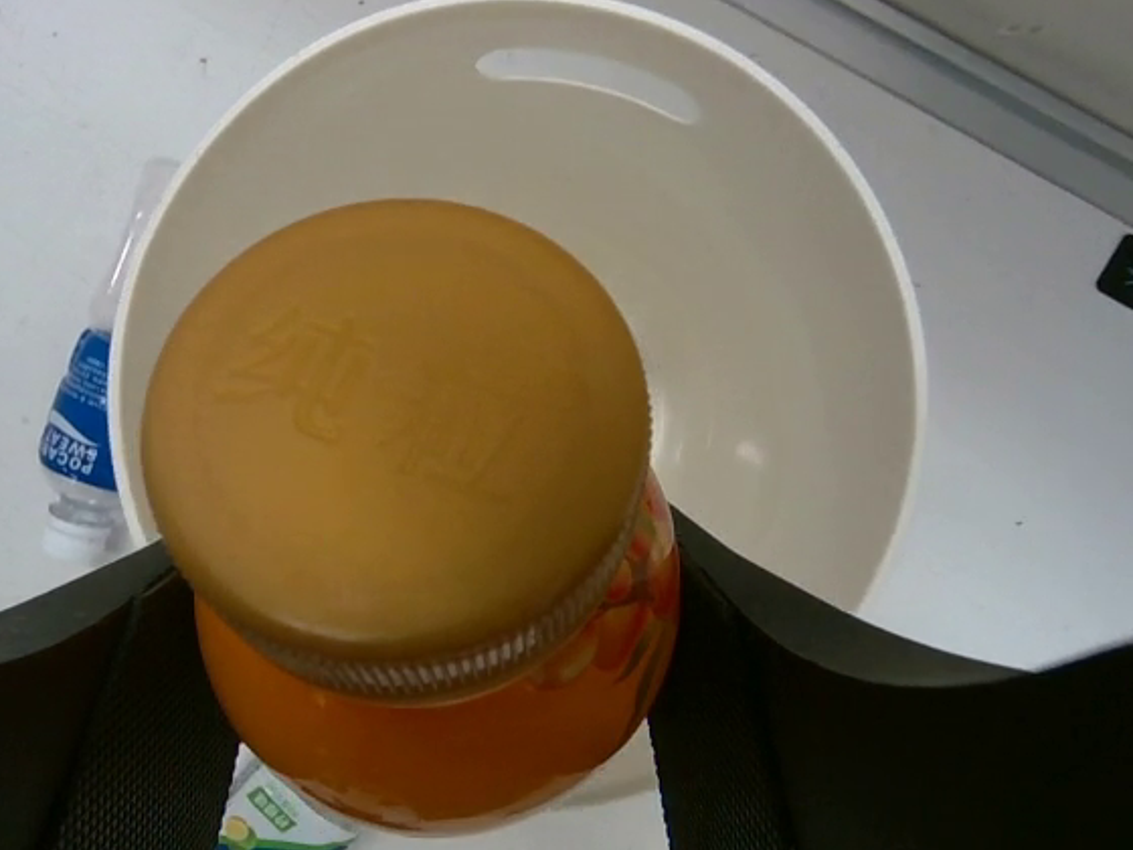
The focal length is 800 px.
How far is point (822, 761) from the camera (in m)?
0.060
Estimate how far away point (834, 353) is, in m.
0.205
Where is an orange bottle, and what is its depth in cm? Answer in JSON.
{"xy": [411, 511], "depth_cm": 7.0}
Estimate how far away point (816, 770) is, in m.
0.062
